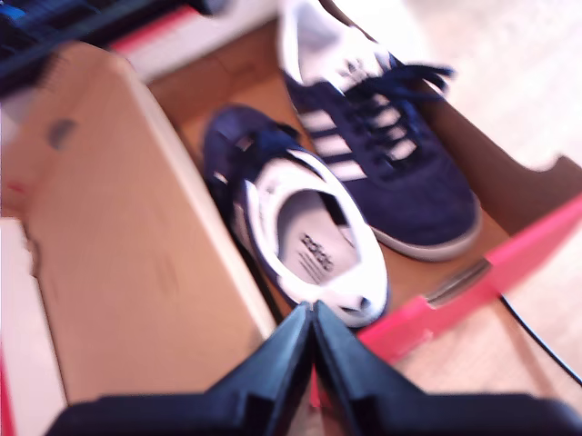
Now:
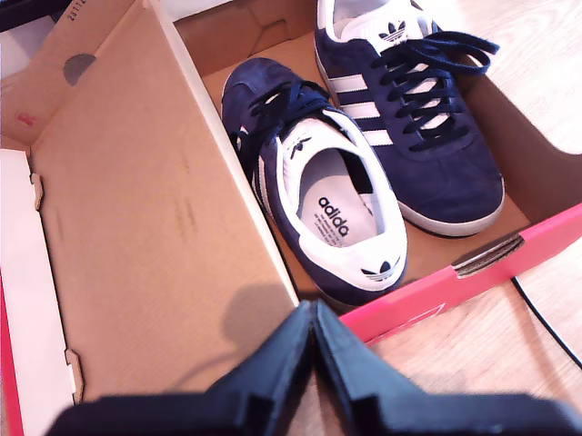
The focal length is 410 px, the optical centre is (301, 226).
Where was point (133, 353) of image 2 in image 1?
hidden
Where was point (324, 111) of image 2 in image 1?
[293, 153]
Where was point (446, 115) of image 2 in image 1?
[414, 144]
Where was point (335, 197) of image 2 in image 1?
[316, 234]
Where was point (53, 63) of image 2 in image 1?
[37, 133]
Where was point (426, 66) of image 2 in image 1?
[388, 100]
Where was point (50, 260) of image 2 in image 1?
[49, 324]
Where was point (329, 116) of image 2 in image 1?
[299, 157]
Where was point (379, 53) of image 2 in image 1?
[343, 93]
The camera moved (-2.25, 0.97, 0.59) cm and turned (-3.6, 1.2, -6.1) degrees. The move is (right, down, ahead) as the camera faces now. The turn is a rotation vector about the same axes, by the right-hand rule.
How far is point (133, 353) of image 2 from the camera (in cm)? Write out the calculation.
Same point in image 1: hidden, so can't triangulate
Estimated depth ~ 28.3 cm
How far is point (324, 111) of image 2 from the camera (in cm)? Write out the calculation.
Same point in image 1: (293, 153)
Lens distortion: small
Without the rotation = (293, 153) rotated by (3.6, -1.2, 6.1) degrees = (294, 125)
Parallax in x = 294 - 324 = -30 px
Pixels from centre = 294 - 301 = -7 px
Depth = (focal length * move right - pixels from centre * move ahead) / parallax = (410 * (-2.25) - (-7) * 0.59) / (-30) = (-922.5 - (-4.13)) / (-30) = -918.37 / (-30) = 30.6 cm
